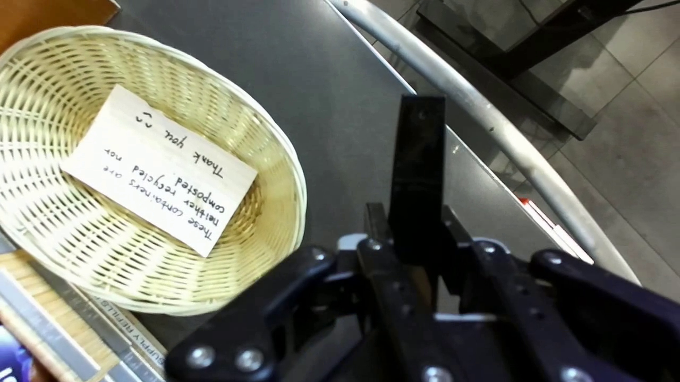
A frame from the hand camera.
Q: Between the spot at x=619, y=282 and the spot at x=345, y=111, which is nearer the lens?
A: spot at x=619, y=282
Q: How far is the spot at x=43, y=359 from where the picture was taken in millimetres? Roughly is fine.
A: 225
Q: what is distance between the spot at x=235, y=229 and the spot at x=377, y=280
(in millimetres) Roughly is fine.
A: 222
Q: Depth reading at the spot at x=377, y=280 in millimetres? Roughly is fine.
A: 102
Q: How much further away from here is the spot at x=660, y=211 than the spot at x=235, y=229 in millimetres? Roughly is fine.
A: 918
Q: How far does the spot at x=441, y=14 lie from the point of view of this shot in millimetres? Roughly is fine.
A: 1125
Q: I want to know how far the spot at x=345, y=111 is from the spot at x=619, y=282. (in millimetres) Roughly is fine.
A: 230
